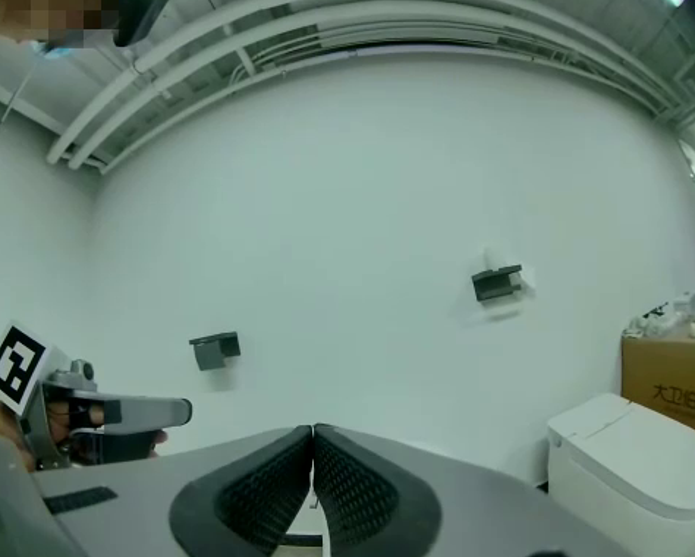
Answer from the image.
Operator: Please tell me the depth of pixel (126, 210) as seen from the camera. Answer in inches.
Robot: ~40.4 in.
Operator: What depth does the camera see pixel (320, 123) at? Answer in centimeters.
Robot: ~102.3 cm.
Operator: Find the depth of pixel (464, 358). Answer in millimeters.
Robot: ~765 mm.
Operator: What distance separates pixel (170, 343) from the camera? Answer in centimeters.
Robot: ~82.6 cm.
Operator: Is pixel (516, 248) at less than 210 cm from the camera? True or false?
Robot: True.
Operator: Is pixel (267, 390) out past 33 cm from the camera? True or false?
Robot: True.
